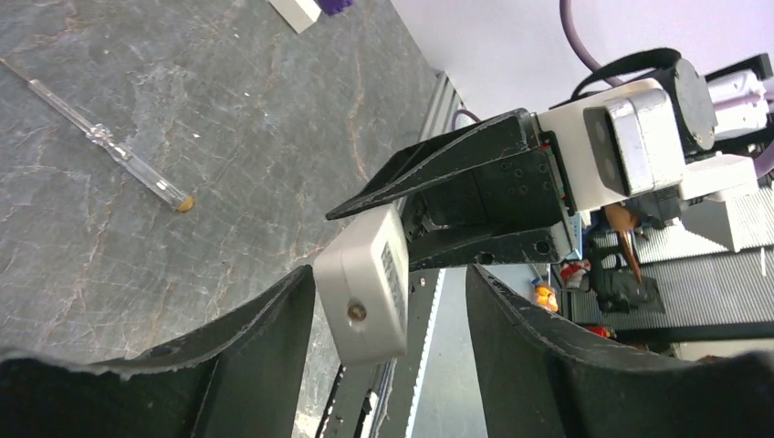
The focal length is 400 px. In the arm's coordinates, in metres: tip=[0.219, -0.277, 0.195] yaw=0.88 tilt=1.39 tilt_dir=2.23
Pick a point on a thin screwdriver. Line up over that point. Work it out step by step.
Thin screwdriver: at (98, 132)
Where the gripper would land: (388, 269)
Error right in the picture ≈ -0.069 m
Error up in the picture ≈ 0.106 m
Picture right, in the arm's axes = (cos(yaw), sin(yaw)) = (cos(0.88), sin(0.88)) = (0.637, 0.771)
Picture up, in the arm's axes = (-sin(yaw), cos(yaw)) = (-0.771, 0.637)
Move = error right × picture right + error up × picture up = -0.069 × (0.637, 0.771) + 0.106 × (-0.771, 0.637) = (-0.126, 0.014) m
Goal = tip + move = (0.219, -0.277) + (-0.126, 0.014) = (0.093, -0.263) m
Length of the move = √((-0.126)² + 0.014²) = 0.127 m
Already lined up (within 0.02 m)? 0.127 ≥ 0.02, so no
